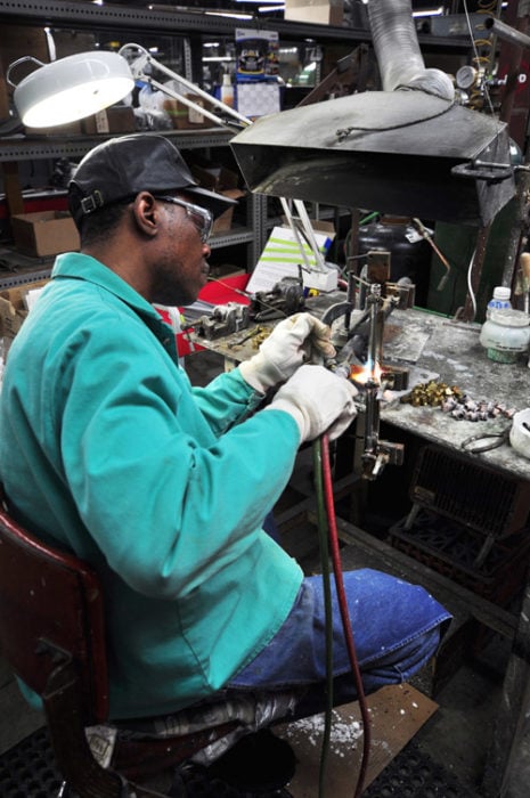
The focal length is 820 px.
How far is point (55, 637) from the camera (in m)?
1.163
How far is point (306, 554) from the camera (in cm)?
241.1
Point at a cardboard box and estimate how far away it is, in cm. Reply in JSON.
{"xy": [45, 233], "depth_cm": 265.9}
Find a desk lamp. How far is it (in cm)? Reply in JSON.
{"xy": [97, 86], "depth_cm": 169.3}
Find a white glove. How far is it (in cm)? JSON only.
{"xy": [287, 351], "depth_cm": 168.9}
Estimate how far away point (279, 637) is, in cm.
139.3
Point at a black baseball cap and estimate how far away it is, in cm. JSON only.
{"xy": [135, 176], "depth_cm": 132.2}
